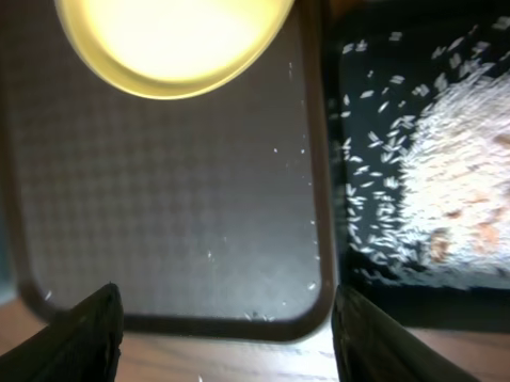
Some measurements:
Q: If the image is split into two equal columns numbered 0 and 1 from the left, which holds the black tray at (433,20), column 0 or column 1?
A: Column 1
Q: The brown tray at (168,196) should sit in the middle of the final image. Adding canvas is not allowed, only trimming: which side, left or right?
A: Right
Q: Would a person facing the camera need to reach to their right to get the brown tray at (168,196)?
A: Yes
